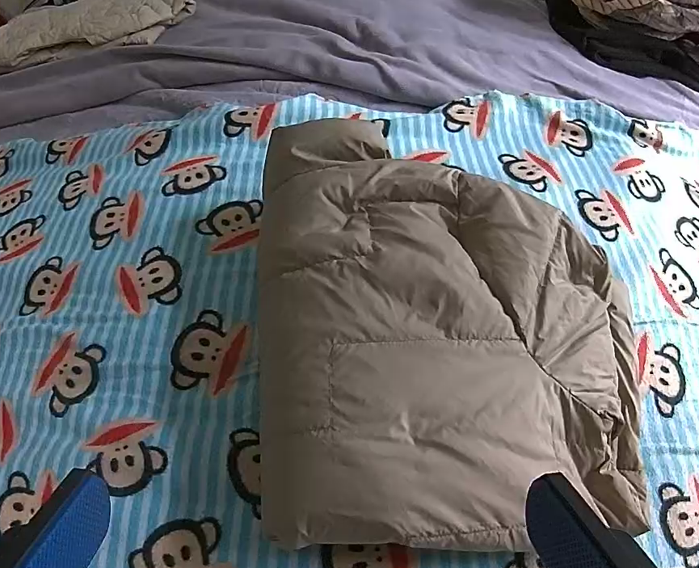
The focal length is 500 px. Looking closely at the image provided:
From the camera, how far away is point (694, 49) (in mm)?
705

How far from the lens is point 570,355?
333 mm

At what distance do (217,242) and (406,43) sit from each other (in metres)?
0.501

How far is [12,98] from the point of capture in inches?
28.07

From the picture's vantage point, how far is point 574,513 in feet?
0.291

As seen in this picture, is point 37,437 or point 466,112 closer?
point 37,437

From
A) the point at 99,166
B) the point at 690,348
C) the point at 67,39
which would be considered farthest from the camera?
the point at 67,39

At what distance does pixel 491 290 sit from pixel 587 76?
2.000 ft

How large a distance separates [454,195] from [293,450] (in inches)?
9.07

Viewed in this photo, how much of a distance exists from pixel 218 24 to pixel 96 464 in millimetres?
808

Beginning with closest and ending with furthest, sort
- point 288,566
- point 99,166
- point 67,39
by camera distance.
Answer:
point 288,566 → point 99,166 → point 67,39

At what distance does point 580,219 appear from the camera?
0.532 meters

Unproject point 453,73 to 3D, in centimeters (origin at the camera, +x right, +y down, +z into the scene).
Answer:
(16.4, -32.9, 71.8)

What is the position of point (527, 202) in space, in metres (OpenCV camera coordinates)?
(0.142, -0.067, 0.380)

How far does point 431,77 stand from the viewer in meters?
0.701

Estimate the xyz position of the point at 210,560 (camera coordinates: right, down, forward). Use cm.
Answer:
(-10.1, 20.2, 31.6)

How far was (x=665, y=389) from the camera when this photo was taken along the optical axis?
40.6 cm

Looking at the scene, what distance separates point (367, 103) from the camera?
2.232 feet

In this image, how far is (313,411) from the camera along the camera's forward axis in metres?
0.306

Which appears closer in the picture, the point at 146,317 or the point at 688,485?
the point at 688,485

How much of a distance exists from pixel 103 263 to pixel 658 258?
0.620 meters

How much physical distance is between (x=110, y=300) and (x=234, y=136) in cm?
27.6

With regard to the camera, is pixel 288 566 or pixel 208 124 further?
pixel 208 124
